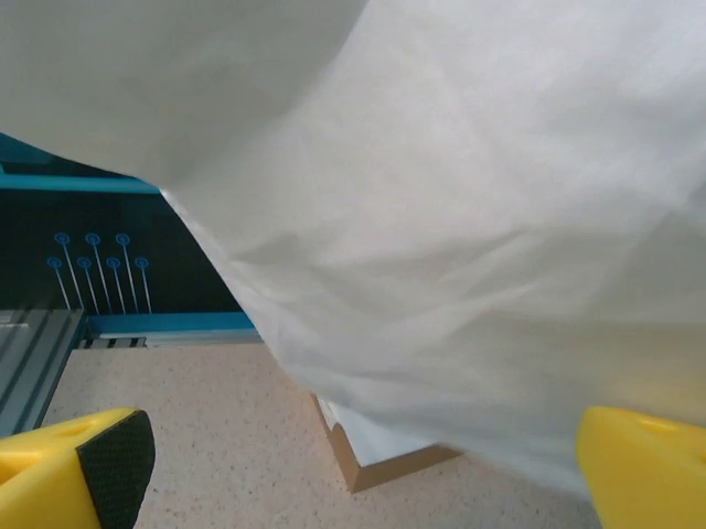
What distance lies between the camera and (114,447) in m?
0.081

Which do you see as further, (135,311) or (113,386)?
(135,311)

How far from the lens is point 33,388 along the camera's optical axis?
52.3cm

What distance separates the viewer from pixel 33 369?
54.3cm

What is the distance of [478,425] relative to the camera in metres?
0.116

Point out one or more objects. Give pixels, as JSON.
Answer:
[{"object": "napkin", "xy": [463, 198]}]

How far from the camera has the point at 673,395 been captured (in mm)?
87

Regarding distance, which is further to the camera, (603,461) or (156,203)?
(156,203)

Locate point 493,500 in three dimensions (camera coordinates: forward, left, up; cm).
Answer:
(49.7, -16.1, -26.9)

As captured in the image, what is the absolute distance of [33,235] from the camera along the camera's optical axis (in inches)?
21.72

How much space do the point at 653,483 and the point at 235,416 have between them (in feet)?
1.732

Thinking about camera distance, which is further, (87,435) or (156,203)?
(156,203)

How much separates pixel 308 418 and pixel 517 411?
47.8 centimetres

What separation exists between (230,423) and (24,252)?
0.355 meters

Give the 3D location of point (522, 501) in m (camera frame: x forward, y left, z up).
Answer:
(0.500, -0.196, -0.273)

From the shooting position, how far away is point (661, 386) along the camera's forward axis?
88mm

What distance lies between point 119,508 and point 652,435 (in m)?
0.099

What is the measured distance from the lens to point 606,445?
0.083 meters
